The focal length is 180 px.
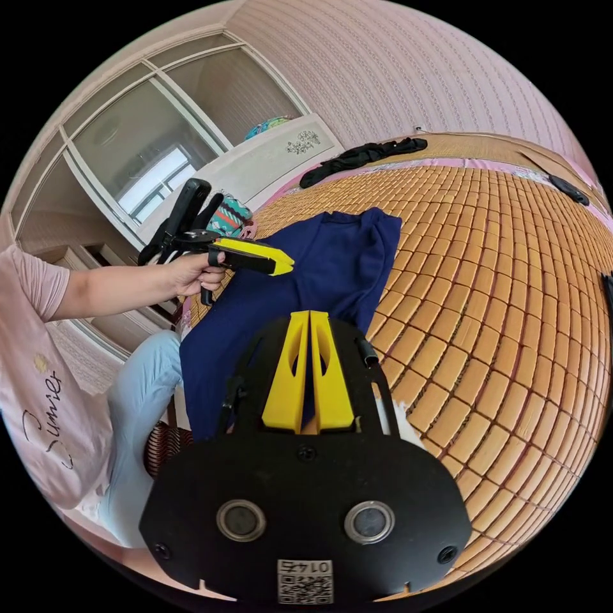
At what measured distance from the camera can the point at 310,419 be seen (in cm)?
15.5

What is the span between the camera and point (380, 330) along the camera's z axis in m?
0.173

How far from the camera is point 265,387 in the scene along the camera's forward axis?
0.227ft

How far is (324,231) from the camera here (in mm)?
372

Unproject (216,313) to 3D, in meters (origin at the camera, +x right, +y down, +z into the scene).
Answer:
(-0.224, -0.001, 0.407)

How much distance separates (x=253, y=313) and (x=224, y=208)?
50.7 cm

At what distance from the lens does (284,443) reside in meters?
0.047

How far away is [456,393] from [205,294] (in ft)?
1.117

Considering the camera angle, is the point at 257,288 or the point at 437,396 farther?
the point at 257,288

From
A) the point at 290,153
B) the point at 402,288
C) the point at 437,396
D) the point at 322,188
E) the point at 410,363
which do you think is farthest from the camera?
the point at 290,153

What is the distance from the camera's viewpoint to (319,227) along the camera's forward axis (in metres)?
0.391

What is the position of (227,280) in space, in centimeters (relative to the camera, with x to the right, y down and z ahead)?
(-24.7, -10.0, 50.9)

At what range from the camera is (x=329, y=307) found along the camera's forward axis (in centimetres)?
22.9

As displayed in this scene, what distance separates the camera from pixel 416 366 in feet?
0.439

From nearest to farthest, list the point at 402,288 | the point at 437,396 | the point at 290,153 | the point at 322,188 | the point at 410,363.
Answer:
the point at 437,396
the point at 410,363
the point at 402,288
the point at 322,188
the point at 290,153

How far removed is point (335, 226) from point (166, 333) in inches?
24.32

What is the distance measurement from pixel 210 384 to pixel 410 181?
628 millimetres

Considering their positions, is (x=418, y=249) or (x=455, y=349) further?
(x=418, y=249)

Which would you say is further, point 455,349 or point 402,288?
point 402,288

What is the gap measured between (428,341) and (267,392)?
0.476 ft

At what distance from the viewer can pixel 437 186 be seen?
0.273 metres

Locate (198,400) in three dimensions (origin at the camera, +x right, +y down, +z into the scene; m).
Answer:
(-0.198, 0.157, 0.268)

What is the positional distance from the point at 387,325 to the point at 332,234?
0.830 ft
